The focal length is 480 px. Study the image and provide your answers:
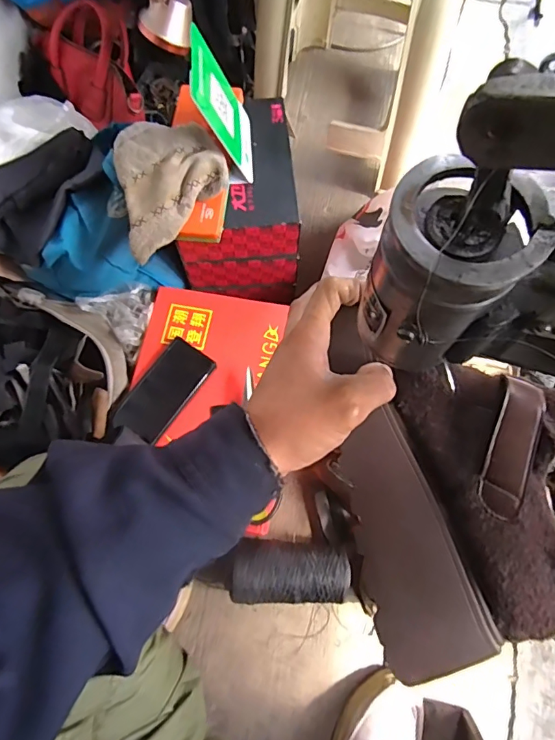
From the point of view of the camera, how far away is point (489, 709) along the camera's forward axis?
2.170 feet

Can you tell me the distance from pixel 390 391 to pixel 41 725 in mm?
252

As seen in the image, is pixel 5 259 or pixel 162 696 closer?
pixel 162 696

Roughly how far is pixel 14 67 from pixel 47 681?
92.3 centimetres

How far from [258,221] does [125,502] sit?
443 mm

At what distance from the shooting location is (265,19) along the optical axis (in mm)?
660

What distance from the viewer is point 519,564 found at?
0.29 metres

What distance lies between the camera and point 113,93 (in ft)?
2.54

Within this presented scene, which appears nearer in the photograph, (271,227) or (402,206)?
(402,206)

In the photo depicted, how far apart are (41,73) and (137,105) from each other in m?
0.20

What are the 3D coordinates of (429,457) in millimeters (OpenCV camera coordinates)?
(100, 57, 316)

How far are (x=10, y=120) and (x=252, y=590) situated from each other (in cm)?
74.0

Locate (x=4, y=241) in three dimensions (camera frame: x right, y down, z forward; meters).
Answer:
(-0.378, -0.180, 0.651)

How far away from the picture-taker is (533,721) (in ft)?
2.13

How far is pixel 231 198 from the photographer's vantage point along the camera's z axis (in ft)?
2.02

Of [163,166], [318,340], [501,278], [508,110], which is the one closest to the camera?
[508,110]

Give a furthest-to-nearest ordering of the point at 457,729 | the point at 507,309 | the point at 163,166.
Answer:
1. the point at 457,729
2. the point at 163,166
3. the point at 507,309

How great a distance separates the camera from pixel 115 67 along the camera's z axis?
757 mm

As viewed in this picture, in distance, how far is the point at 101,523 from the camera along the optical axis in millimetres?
253

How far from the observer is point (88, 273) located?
0.63 meters

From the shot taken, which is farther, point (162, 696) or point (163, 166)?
point (163, 166)

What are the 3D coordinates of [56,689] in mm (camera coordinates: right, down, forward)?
(-110, 158, 246)

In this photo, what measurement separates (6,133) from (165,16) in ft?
0.91
